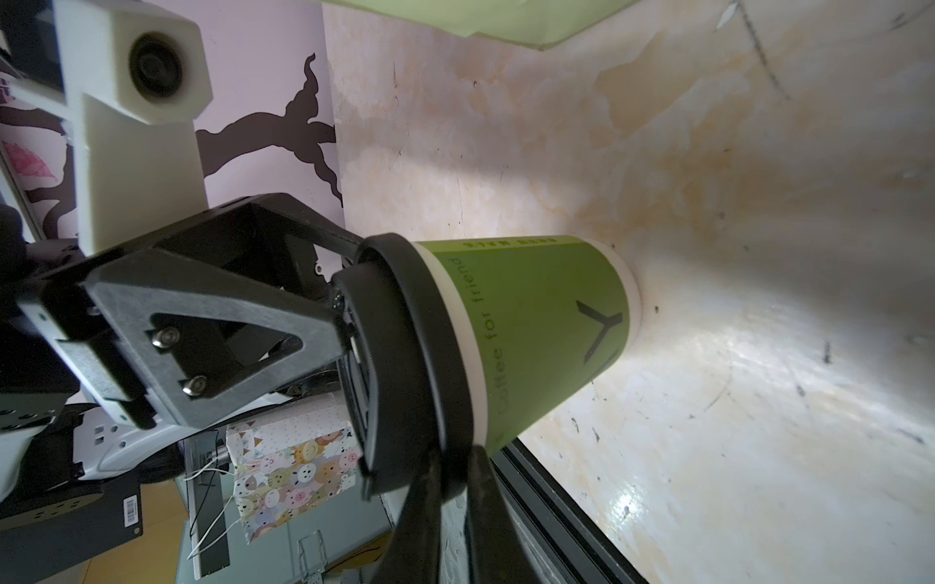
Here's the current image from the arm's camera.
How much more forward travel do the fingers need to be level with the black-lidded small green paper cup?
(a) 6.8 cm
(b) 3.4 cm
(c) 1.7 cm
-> b
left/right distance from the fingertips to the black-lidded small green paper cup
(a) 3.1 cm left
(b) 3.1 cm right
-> b
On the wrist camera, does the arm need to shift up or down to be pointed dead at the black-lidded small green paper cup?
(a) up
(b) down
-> a
